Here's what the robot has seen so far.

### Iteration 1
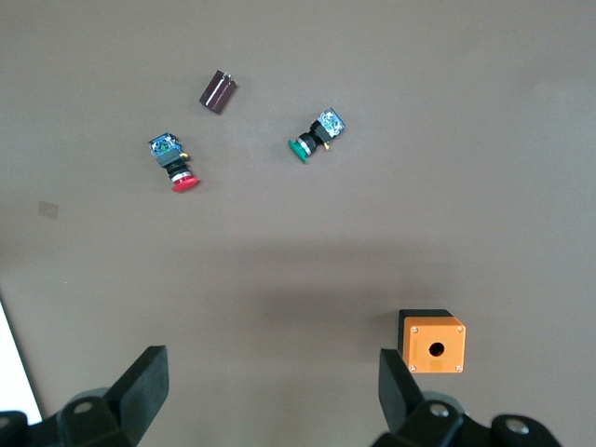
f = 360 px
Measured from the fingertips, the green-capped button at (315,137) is 39.1 cm away.
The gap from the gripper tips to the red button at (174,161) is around 41.5 cm.

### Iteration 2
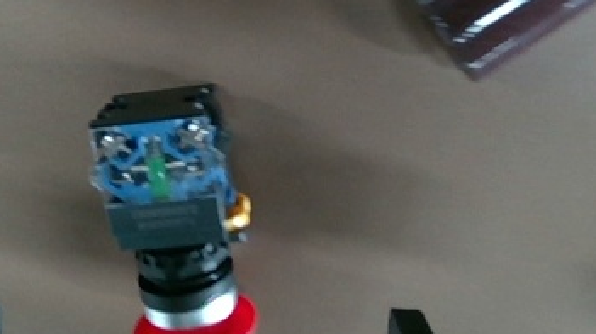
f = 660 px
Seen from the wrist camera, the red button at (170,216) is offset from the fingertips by 0.9 cm to the left.

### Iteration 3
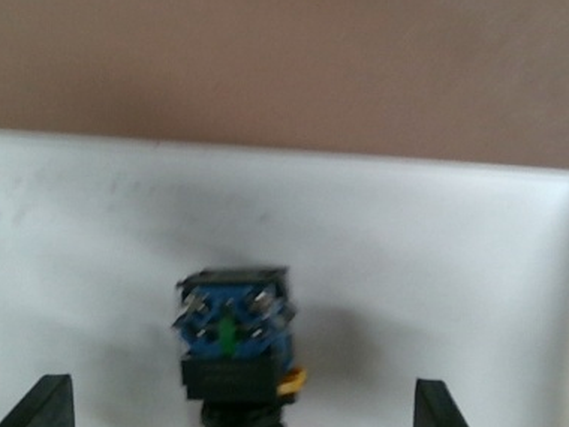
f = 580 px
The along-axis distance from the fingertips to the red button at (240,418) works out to 2.3 cm.
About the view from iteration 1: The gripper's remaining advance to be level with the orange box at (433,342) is 32.5 cm.
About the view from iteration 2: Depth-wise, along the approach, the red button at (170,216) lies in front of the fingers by 2.3 cm.
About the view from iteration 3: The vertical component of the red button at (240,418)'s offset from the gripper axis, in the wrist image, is 2.1 cm down.
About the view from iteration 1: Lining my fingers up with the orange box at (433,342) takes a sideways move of 20.1 cm to the right.
